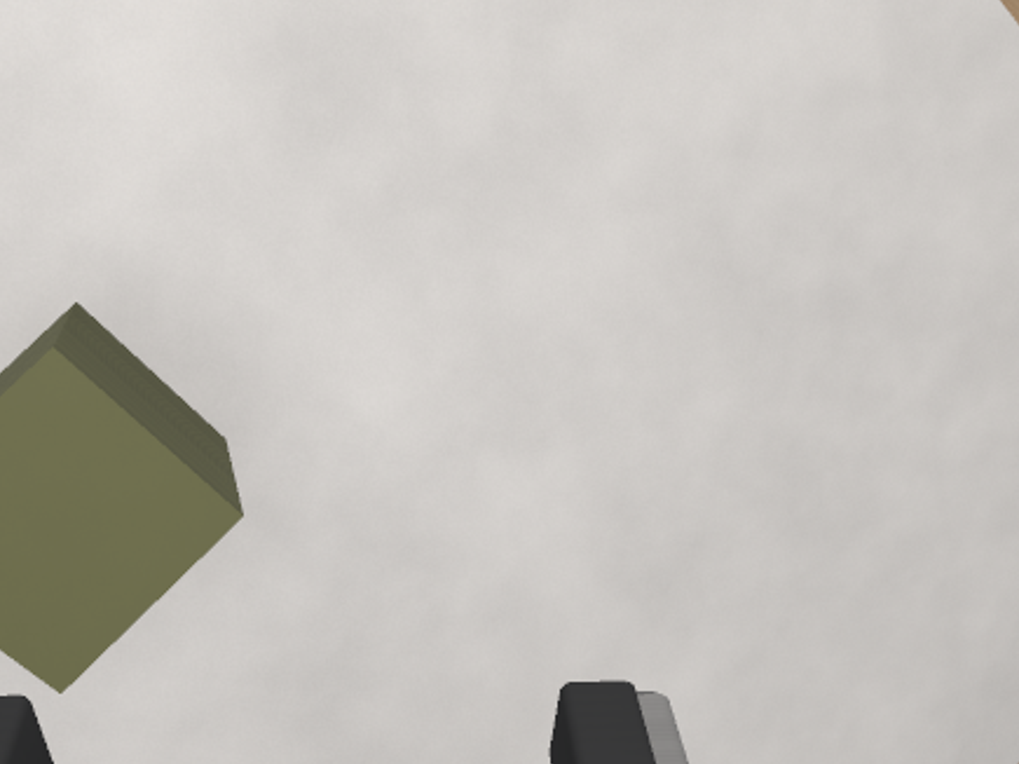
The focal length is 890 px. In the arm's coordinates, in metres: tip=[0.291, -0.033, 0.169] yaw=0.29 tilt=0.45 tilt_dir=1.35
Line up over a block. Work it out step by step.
Block: pixel (59, 502)
Going straight down, the gripper lands at: (228, 429)
Error right in the picture ≈ -0.037 m
Error up in the picture ≈ 0.005 m (measured in the arm's xy plane; from this camera angle, the point appears below the landing spot)
Picture right, in the arm's axes = (cos(yaw), sin(yaw)) = (cos(0.29), sin(0.29)) = (0.958, 0.286)
Picture up, in the arm's axes = (-sin(yaw), cos(yaw)) = (-0.286, 0.958)
Move = error right × picture right + error up × picture up = -0.037 × (0.958, 0.286) + 0.005 × (-0.286, 0.958) = (-0.037, -0.006) m
Goal = tip + move = (0.291, -0.033) + (-0.037, -0.006) = (0.254, -0.039) m
Length of the move = √((-0.037)² + (-0.006)²) = 0.037 m
Lined up to begin with (within 0.02 m)? 0.037 ≥ 0.02, so no
